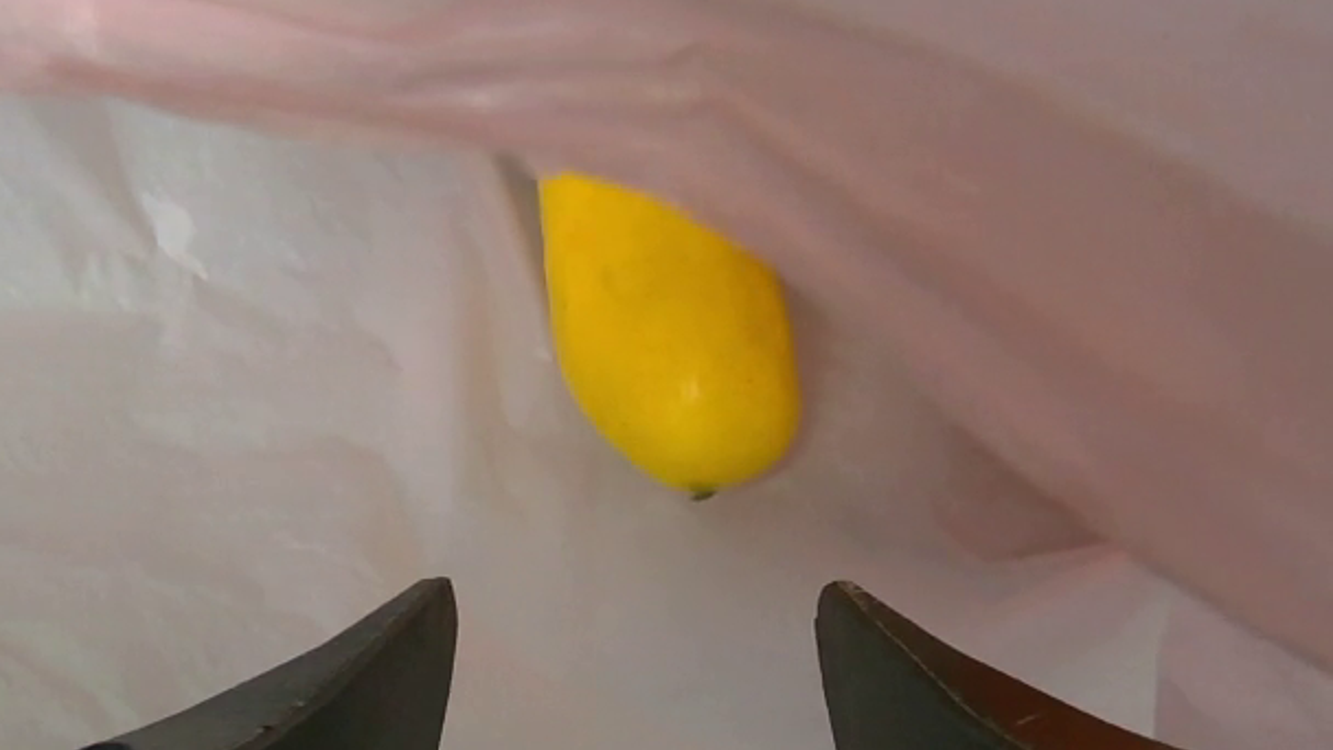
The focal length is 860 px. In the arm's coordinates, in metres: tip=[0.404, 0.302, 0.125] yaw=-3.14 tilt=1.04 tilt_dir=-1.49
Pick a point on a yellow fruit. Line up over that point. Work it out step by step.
Yellow fruit: pixel (667, 330)
Where the gripper would land: (685, 609)
Error right in the picture ≈ 0.001 m
Error up in the picture ≈ 0.068 m
Picture right, in the arm's axes = (cos(yaw), sin(yaw)) = (cos(-3.14), sin(-3.14)) = (-1.000, -0.002)
Picture up, in the arm's axes = (-sin(yaw), cos(yaw)) = (0.002, -1.000)
Move = error right * picture right + error up * picture up = 0.001 * (-1.000, -0.002) + 0.068 * (0.002, -1.000) = (-0.001, -0.068) m
Target = tip + move = (0.404, 0.302) + (-0.001, -0.068) = (0.403, 0.234) m
Length of the move = sqrt((-0.001)^2 + (-0.068)^2) = 0.068 m
Already lined up (within 0.02 m)? 0.068 >= 0.02, so no
